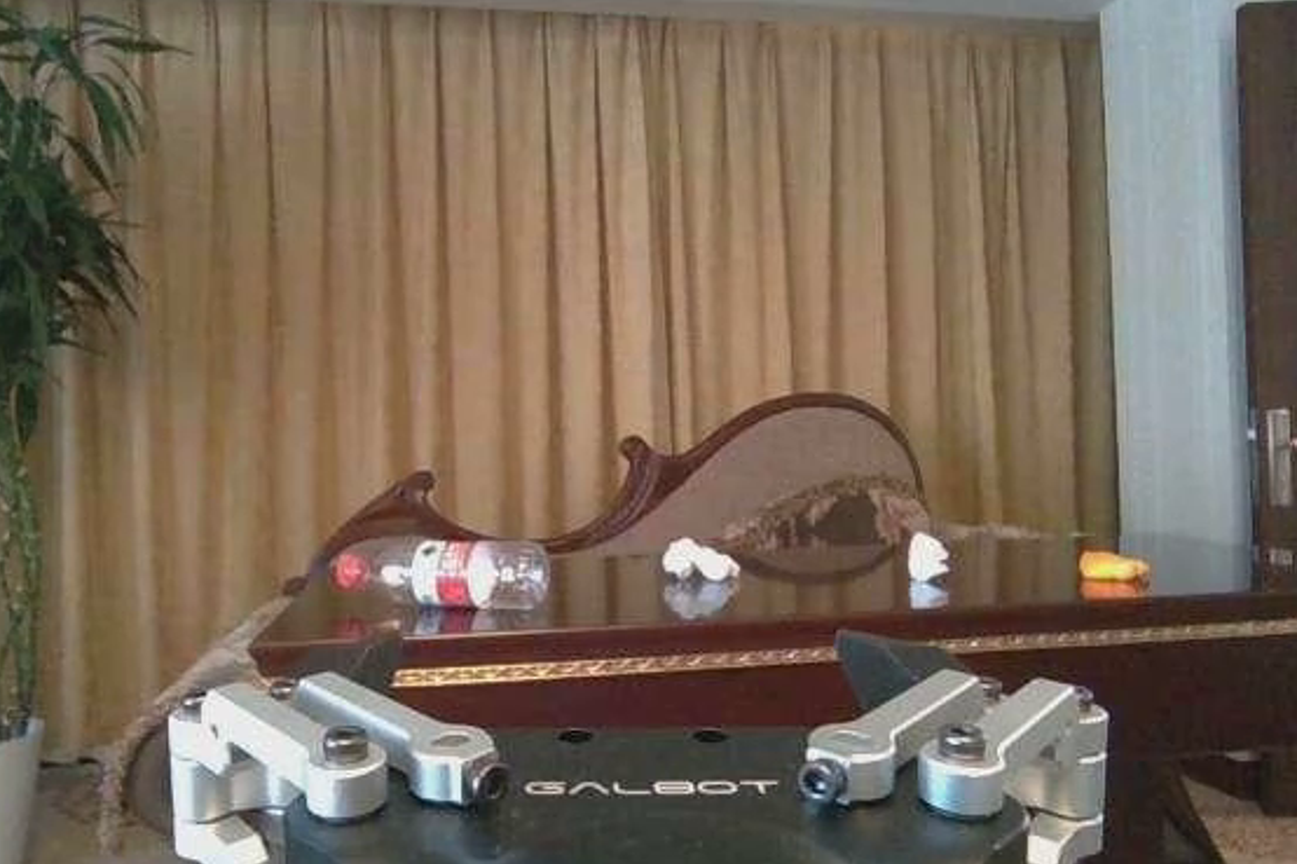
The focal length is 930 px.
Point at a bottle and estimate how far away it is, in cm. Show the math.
Position in the image: (438, 574)
Opposite edges: (331, 568), (546, 577)
Span in the image = sqrt((546 - 331)^2 + (577 - 568)^2) = 215 px
Actual span: about 21.2 cm
Distance = focal length * actual span / span in the image = 930 * 21.2 / 215 = 91.7 cm
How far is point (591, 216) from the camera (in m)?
2.955
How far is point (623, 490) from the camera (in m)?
2.444
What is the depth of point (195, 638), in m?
2.763
